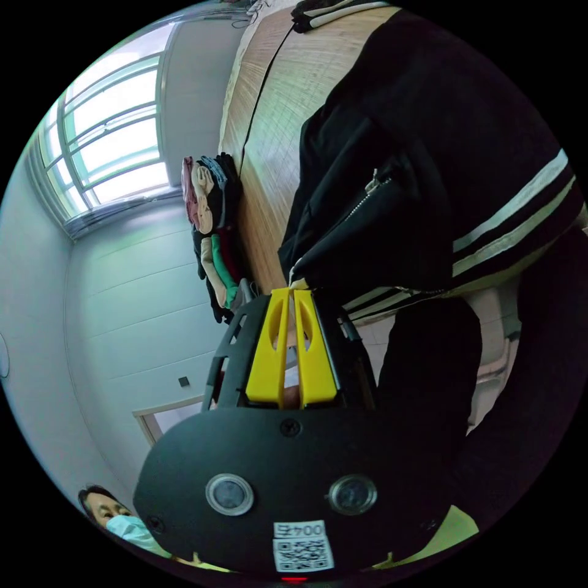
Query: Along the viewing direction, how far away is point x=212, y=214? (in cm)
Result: 91.7
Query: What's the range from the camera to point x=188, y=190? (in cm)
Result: 74.8
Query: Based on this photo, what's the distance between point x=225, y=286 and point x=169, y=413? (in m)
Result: 2.078
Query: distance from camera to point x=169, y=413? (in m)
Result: 1.601
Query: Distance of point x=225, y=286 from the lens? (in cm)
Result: 103.6
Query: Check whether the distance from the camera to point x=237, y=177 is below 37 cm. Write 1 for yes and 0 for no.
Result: 0
